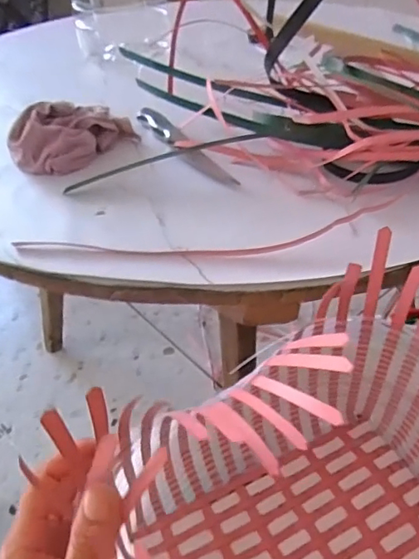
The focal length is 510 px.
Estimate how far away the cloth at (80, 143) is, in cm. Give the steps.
Edges: (7, 138), (138, 138)
Actual size across the view ~ 16.4 cm
Apparent size = 138 - 7 = 131 px
Distance = focal length * actual size / apparent size = 510 * 16.4 / 131 = 63.8 cm
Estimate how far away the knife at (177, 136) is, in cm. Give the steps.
Edges: (140, 109), (230, 186)
Actual size across the view ~ 15.3 cm
Apparent size = sqrt((230 - 140)**2 + (186 - 109)**2) = 118 px
Distance = focal length * actual size / apparent size = 510 * 15.3 / 118 = 66.1 cm
